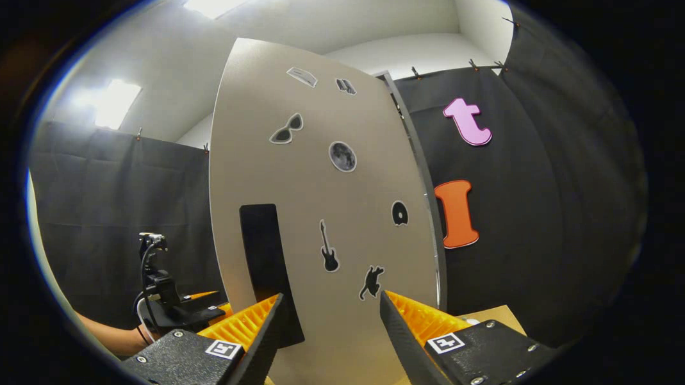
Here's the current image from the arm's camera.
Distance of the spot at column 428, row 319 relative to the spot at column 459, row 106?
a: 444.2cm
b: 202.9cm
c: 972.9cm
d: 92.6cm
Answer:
d
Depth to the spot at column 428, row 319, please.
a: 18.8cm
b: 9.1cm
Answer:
b
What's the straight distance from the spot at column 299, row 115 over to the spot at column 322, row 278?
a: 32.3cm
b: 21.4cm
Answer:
b
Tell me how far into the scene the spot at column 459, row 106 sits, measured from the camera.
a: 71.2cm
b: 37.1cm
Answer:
a
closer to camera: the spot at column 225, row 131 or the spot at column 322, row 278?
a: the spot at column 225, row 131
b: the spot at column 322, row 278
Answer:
a
